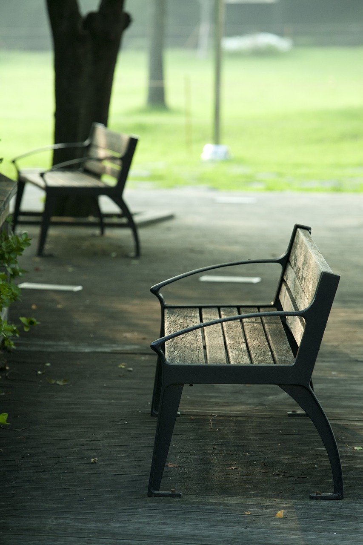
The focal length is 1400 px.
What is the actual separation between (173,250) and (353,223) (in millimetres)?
3625

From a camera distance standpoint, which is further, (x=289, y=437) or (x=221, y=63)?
(x=221, y=63)

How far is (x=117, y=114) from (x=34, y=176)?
107ft

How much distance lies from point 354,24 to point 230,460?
206 ft

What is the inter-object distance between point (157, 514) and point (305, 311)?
36.1 inches

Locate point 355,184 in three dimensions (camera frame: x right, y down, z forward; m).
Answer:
(2.96, -1.50, 23.92)

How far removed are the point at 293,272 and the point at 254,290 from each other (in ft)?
15.6

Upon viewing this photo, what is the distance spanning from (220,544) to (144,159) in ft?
92.3

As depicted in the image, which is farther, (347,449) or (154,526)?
(347,449)

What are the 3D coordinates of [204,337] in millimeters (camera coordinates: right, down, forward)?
(97, 273, 5918)

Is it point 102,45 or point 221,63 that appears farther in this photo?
point 221,63

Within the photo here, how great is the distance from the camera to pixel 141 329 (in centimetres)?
917

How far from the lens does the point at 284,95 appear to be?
50.6m

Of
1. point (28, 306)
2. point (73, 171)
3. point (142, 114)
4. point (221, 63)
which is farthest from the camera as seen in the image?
point (142, 114)

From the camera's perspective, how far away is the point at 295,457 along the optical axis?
19.6 ft

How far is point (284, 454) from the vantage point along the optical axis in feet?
19.7

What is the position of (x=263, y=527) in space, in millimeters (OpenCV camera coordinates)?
(290, 907, 4992)

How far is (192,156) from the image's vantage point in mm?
33156

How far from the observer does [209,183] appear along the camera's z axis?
922 inches

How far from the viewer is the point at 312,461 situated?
5.93m

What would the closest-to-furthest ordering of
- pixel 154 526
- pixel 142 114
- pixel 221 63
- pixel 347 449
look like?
pixel 154 526 → pixel 347 449 → pixel 221 63 → pixel 142 114

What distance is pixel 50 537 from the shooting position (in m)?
4.84

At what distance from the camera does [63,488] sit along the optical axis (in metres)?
5.44
